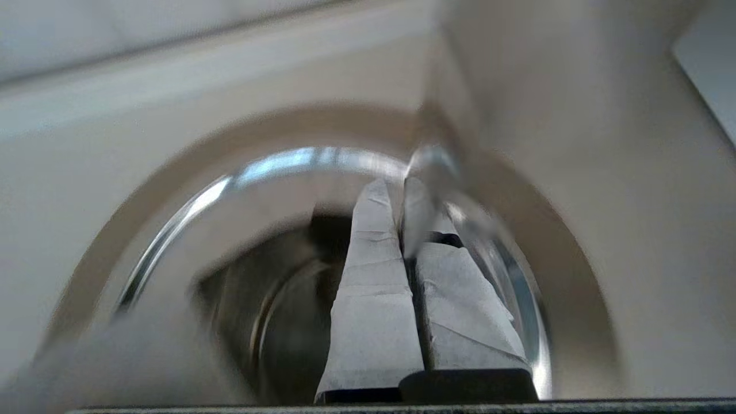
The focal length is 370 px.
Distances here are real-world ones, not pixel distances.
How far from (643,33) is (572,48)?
0.175ft

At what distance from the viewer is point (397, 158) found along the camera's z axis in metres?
0.234

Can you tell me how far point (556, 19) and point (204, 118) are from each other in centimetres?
26.1

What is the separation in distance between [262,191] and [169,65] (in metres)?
0.106

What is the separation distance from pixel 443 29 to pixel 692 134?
6.96 inches

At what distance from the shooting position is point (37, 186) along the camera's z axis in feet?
0.803

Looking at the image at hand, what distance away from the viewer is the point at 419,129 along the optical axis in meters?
0.246

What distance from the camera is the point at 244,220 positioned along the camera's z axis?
0.233m

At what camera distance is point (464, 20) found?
0.267 m

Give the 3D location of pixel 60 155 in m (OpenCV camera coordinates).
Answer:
(-0.213, -0.036, 0.252)

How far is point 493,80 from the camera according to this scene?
0.254m

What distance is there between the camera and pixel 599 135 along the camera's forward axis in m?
0.236

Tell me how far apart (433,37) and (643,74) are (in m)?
0.145

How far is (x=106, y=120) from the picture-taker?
0.260 meters

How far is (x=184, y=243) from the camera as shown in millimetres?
229

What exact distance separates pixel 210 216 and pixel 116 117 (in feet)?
0.356

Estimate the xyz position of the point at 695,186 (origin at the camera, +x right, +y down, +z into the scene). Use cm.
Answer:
(19.7, -1.3, 22.2)

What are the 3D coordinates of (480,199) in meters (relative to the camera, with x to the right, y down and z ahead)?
(0.067, -0.005, 0.226)
